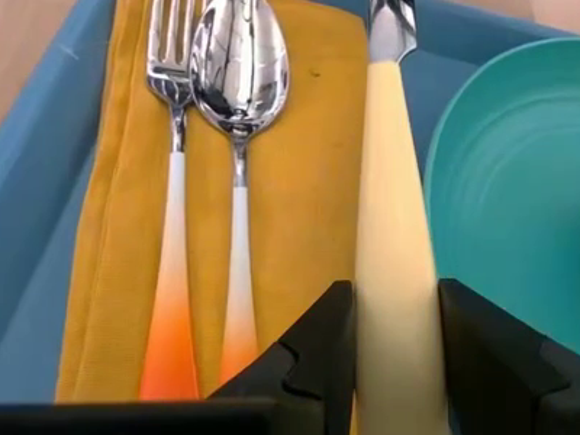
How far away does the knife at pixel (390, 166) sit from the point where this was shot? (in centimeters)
11.2 centimeters

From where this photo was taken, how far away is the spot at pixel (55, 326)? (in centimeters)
15.6 centimeters

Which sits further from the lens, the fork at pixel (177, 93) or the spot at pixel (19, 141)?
the fork at pixel (177, 93)

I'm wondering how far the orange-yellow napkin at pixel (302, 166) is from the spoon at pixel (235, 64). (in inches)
1.9 inches

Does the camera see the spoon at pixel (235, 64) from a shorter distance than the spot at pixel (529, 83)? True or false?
true

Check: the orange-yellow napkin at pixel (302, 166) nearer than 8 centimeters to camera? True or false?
false

